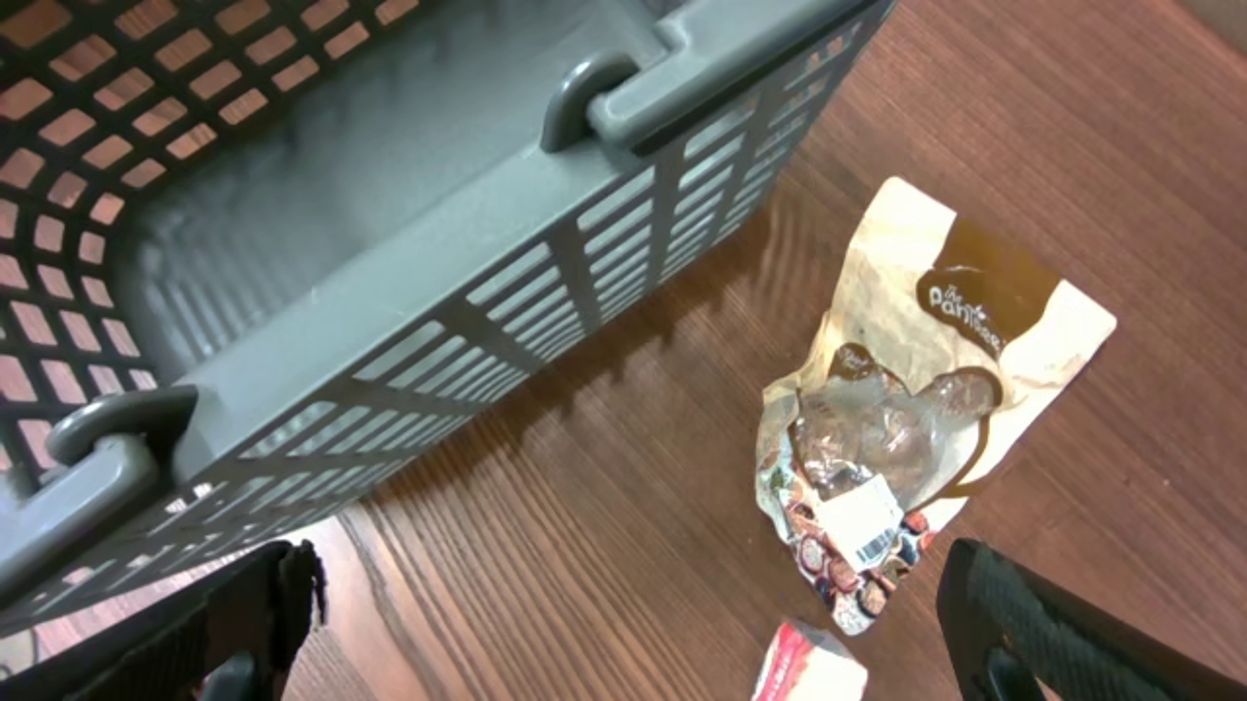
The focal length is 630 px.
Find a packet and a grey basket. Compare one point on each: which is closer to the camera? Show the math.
Packet: pixel (959, 337), depth ≈ 33.4 cm
Grey basket: pixel (314, 252), depth ≈ 37.6 cm
Comparison: 33.4 < 37.6
Closer: packet
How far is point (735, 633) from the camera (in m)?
0.347
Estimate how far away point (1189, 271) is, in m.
0.374
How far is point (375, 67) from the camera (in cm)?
38.9
